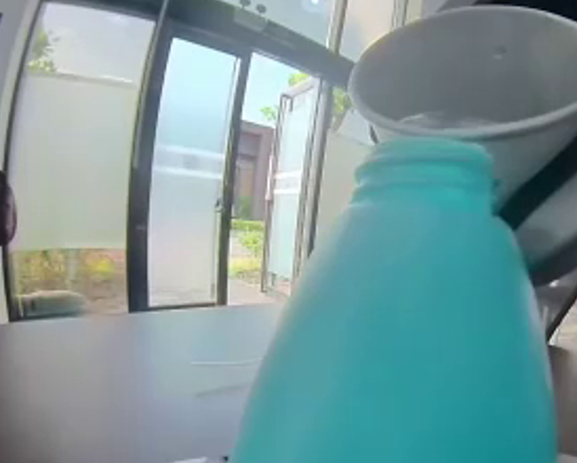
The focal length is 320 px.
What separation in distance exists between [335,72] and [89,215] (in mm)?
2497

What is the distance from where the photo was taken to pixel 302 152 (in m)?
3.213

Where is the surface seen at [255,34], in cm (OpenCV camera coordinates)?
(-33.2, -169.6, 268.4)

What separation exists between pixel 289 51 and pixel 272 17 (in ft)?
1.129

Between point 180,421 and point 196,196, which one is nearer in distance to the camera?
point 180,421

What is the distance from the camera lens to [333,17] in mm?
3076

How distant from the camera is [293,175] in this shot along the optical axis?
3.268 m

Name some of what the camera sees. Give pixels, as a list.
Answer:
- cup [483, 83]

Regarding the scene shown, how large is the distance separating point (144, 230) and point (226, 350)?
2.259 m

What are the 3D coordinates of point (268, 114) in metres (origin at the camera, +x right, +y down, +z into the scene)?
(-0.208, -1.106, 3.073)

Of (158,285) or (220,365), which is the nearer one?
(220,365)

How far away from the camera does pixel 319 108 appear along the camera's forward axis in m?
3.099

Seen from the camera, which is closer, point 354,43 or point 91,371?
point 91,371

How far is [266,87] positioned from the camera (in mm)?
2992

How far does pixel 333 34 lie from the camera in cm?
306.8

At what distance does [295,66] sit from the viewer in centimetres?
296.6

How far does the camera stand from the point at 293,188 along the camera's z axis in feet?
10.711

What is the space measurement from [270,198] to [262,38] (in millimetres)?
1518
